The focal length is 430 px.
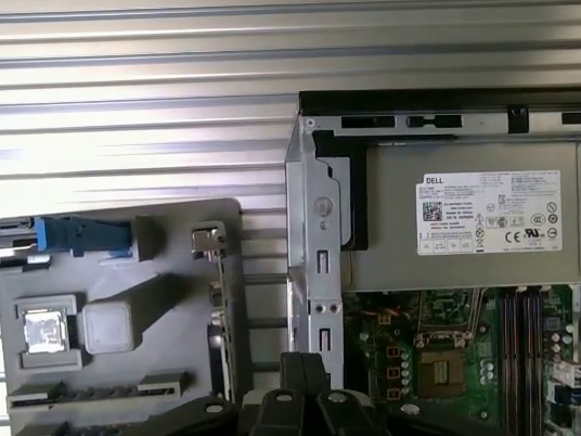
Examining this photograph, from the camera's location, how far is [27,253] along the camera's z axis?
0.226 m

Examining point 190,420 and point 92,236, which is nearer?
point 190,420

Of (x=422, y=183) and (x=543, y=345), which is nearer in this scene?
(x=422, y=183)

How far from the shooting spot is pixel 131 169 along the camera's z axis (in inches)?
14.72

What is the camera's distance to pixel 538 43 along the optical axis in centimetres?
39.0

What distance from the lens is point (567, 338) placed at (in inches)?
14.63

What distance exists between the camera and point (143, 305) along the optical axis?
269 millimetres

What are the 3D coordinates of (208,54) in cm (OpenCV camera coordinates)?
(-7.2, -14.4, 37.9)

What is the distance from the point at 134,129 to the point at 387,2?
9.80 inches

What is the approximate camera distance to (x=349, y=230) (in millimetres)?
212

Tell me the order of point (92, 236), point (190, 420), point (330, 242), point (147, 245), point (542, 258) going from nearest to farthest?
point (190, 420) → point (330, 242) → point (542, 258) → point (92, 236) → point (147, 245)

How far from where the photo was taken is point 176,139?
0.376 meters

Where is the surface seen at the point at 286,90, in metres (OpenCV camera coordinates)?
(-0.004, -0.112, 0.381)

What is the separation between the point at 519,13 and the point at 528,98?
223 mm

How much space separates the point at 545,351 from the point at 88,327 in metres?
0.368

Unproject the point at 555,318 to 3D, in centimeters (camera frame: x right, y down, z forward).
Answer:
(22.7, 8.6, 37.2)

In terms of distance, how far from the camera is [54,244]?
0.702 ft

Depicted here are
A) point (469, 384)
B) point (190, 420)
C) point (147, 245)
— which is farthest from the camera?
point (469, 384)

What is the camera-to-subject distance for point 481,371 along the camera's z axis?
14.72 inches

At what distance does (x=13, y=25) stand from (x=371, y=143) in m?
0.348

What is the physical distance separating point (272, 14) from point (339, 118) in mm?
214

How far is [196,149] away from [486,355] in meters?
0.311

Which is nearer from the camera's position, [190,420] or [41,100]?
[190,420]
